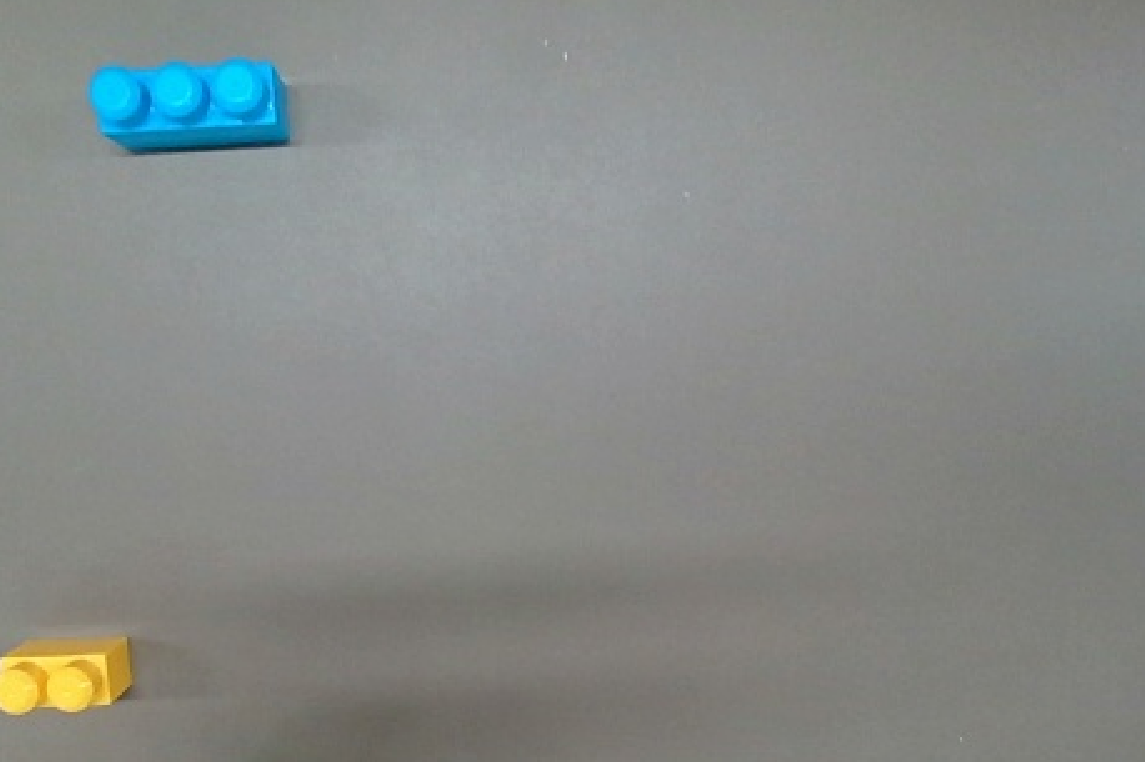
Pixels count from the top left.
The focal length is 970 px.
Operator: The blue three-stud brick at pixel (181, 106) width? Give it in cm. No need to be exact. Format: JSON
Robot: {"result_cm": 4}
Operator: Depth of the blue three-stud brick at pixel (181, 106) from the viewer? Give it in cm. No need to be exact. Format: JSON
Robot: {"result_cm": 50}
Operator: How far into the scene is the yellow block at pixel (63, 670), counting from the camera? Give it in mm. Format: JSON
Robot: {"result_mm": 549}
